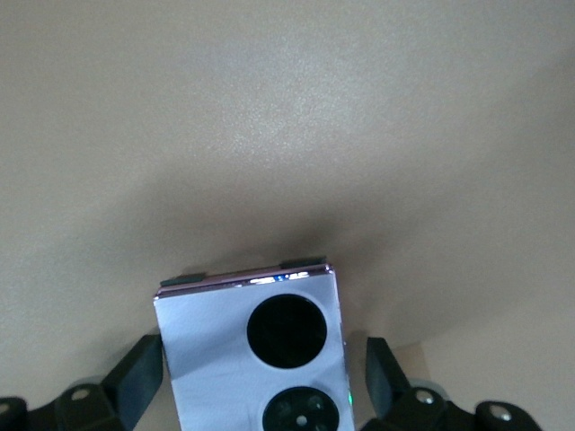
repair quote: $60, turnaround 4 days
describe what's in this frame A pale lilac phone-like device with two large round black lenses sits on a plain beige surface between two black gripper fingers.
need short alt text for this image Pale device with two round lenses between black gripper jaws.
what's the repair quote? The repair quote is $60.
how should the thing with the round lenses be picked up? Gently by the side edges, avoiding the lenses.
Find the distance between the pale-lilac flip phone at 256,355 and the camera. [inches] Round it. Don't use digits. Five inches
